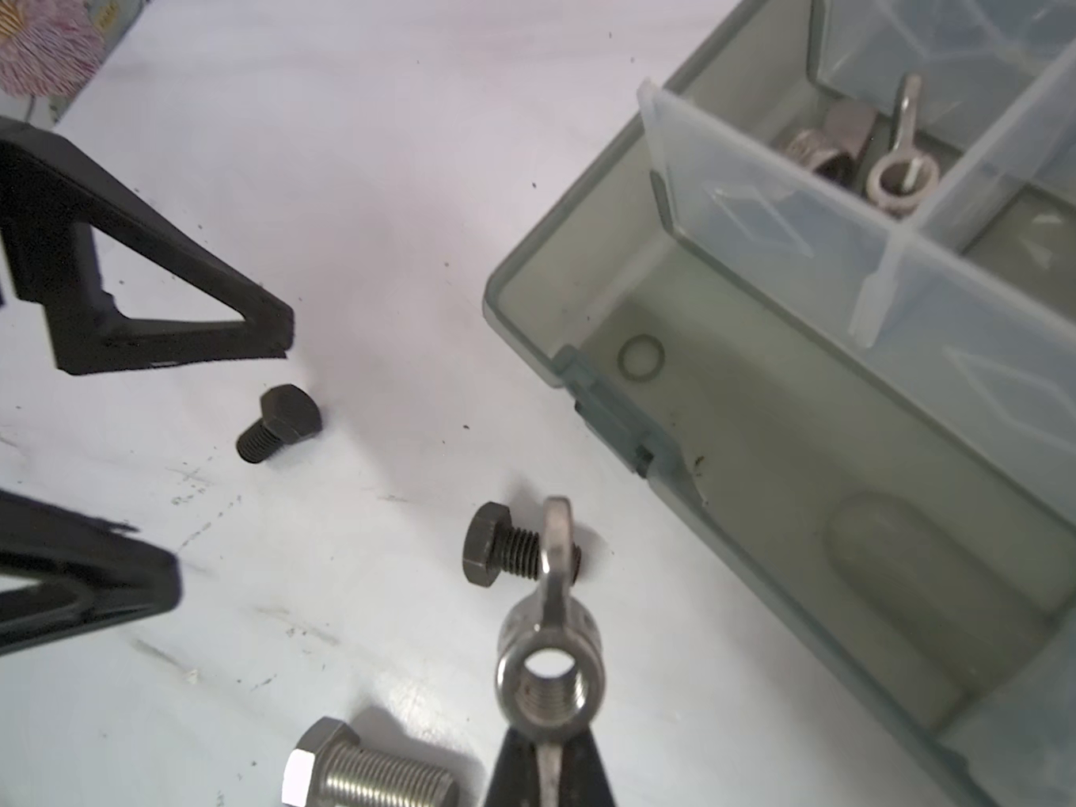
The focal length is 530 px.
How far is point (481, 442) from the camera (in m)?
0.193
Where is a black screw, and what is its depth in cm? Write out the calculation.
Pixel: (290, 420)
Edge pixels: (237, 439), (313, 402)
Size in pixels = √((313 − 237)² + (439 − 402)²) = 85 px
True size ≈ 3.5 cm
Distance from the camera = focal length × true size / size in pixels = 530 × 3.5 / 85 = 21.8 cm
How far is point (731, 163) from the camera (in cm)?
12.7
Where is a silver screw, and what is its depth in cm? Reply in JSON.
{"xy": [401, 789], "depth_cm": 15.6}
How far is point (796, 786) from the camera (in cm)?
13.4
